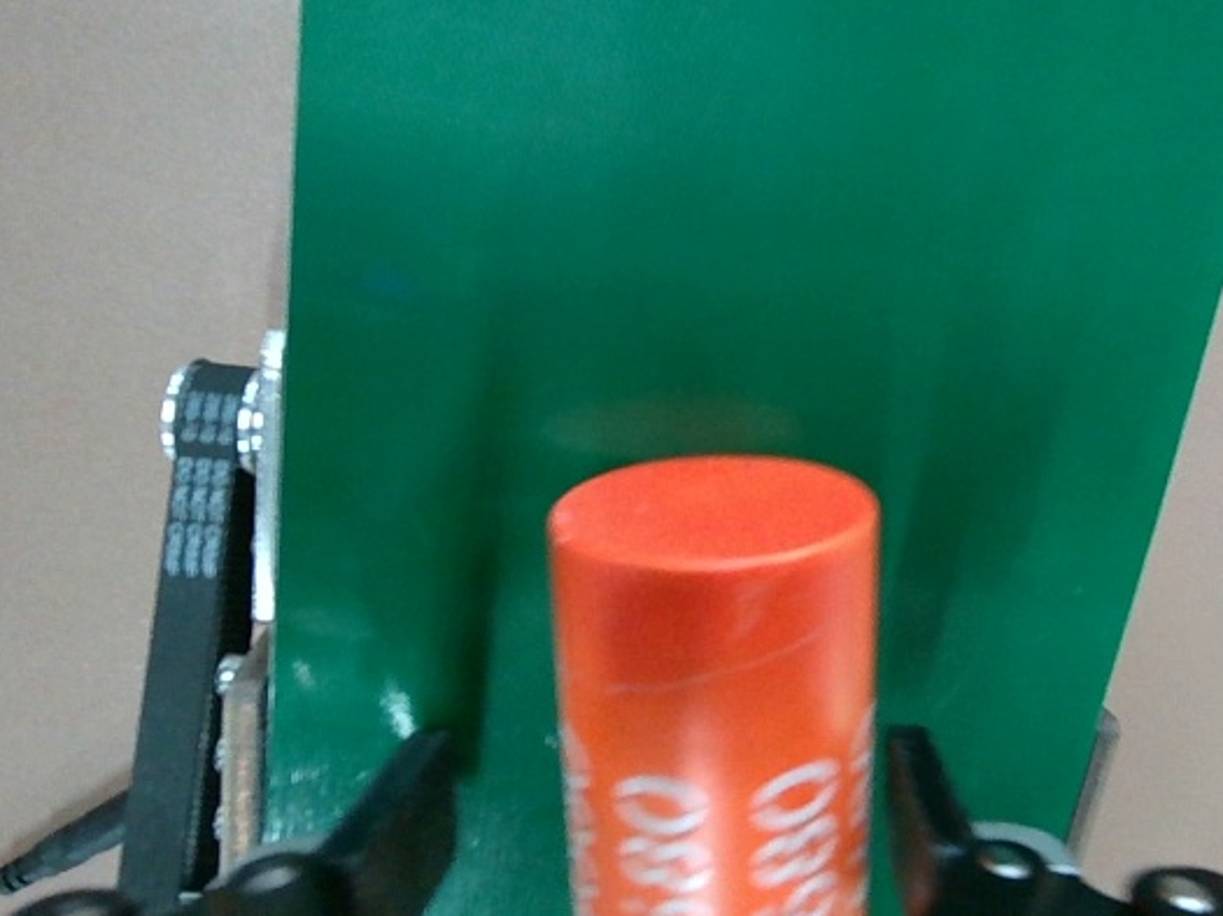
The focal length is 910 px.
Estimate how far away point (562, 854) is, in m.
0.163
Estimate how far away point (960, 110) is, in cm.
13.9
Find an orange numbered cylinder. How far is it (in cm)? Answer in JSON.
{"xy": [718, 719], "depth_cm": 11.0}
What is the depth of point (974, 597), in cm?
16.1
